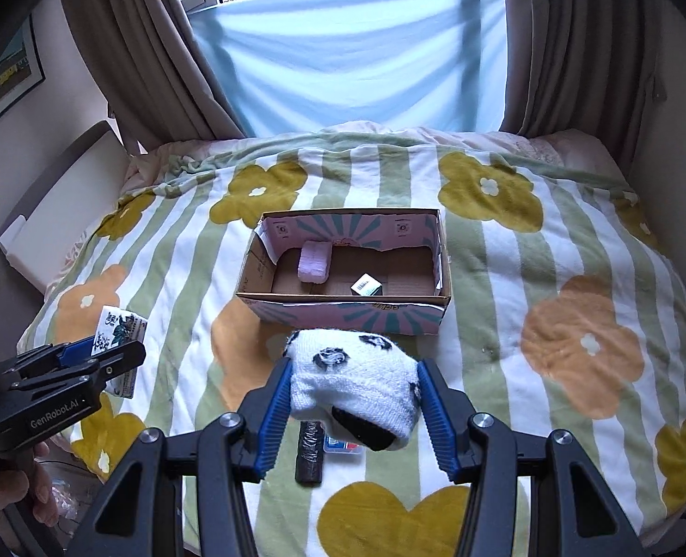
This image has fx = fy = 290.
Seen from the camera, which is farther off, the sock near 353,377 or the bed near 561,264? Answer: Farther: the bed
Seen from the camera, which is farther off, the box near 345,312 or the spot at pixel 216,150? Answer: Farther: the spot at pixel 216,150
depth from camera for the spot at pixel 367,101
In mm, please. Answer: 926 mm from the camera.
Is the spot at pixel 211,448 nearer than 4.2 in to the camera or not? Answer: yes
